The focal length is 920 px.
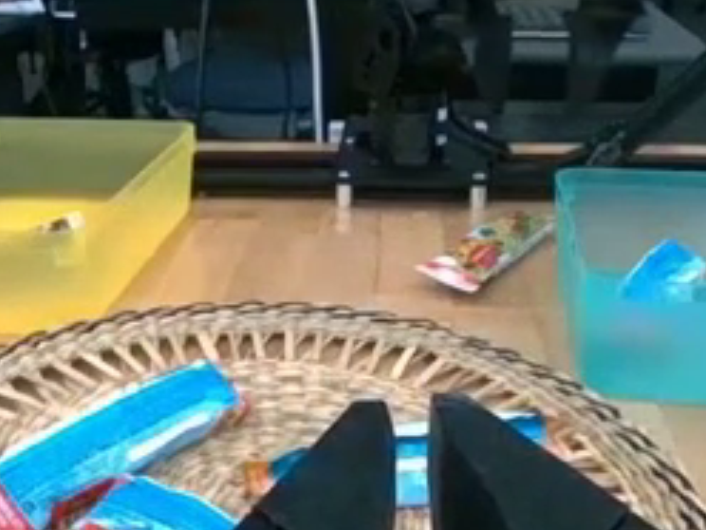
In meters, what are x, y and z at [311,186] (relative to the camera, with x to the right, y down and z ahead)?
(-0.036, -0.066, 0.779)

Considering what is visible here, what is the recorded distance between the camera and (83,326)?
1.695ft

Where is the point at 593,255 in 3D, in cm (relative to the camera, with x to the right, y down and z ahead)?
(16.0, -0.7, 62.4)

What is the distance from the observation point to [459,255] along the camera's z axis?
62.0cm

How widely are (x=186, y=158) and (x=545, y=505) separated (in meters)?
0.664

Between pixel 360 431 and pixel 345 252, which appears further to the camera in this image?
pixel 345 252

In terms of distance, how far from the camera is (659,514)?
1.220 ft

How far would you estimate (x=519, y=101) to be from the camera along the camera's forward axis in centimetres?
107.9

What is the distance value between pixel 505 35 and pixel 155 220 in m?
0.278

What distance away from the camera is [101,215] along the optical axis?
540 mm

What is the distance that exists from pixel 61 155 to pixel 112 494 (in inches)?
18.07

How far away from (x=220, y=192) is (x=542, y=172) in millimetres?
270

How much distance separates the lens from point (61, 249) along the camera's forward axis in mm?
514

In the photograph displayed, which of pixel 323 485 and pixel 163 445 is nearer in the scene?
pixel 323 485

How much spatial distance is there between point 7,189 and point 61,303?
26.8 cm

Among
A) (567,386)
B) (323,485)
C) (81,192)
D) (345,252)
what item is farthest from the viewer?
(81,192)

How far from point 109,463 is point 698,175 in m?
0.425

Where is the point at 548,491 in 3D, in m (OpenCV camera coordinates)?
(0.016, 0.019, 0.078)

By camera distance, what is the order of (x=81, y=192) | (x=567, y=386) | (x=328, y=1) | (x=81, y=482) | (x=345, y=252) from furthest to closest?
1. (x=328, y=1)
2. (x=81, y=192)
3. (x=345, y=252)
4. (x=567, y=386)
5. (x=81, y=482)

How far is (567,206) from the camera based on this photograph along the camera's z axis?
1.836 ft

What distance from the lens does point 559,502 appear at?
76 millimetres

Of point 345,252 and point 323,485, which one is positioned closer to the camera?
point 323,485

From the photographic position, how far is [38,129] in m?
0.741
